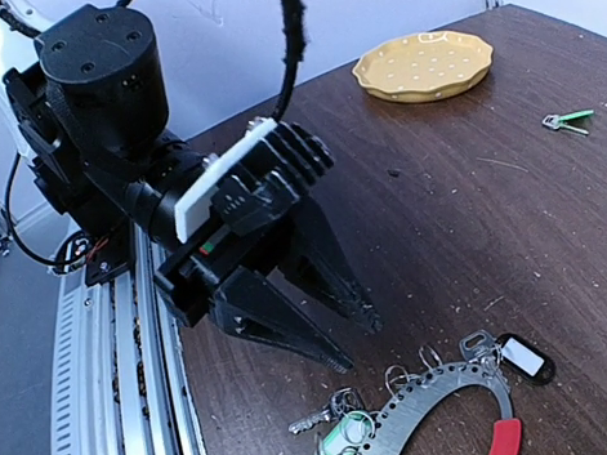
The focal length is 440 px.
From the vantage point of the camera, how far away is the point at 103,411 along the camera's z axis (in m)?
0.339

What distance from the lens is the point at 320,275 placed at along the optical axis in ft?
0.797

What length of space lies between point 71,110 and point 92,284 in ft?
1.114

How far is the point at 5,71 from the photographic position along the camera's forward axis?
0.778 ft

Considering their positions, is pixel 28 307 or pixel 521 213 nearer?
pixel 521 213

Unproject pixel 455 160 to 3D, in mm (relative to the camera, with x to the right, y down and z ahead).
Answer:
(154, -69, 424)

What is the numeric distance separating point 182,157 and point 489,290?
0.235 meters

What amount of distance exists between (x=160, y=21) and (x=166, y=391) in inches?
21.24

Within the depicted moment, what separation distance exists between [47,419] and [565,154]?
57.7 centimetres

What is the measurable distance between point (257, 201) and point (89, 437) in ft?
1.025

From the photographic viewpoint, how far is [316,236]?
0.731 ft

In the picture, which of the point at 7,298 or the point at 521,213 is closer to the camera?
the point at 521,213

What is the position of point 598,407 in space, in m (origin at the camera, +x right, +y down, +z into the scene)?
(0.186, 0.112, 0.216)

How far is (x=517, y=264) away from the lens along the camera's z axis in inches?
12.36

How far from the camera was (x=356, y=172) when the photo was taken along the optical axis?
0.461m

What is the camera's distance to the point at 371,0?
68.8 centimetres

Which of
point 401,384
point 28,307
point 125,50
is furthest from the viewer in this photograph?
point 28,307

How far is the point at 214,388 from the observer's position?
32.6 centimetres

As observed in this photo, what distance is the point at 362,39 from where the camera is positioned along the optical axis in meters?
0.726

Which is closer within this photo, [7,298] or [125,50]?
[125,50]

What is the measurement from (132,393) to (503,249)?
33.9 centimetres

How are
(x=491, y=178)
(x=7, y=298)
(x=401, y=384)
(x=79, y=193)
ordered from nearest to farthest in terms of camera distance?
(x=401, y=384), (x=491, y=178), (x=79, y=193), (x=7, y=298)

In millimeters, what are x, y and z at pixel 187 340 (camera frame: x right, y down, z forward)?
(-104, 100, 371)
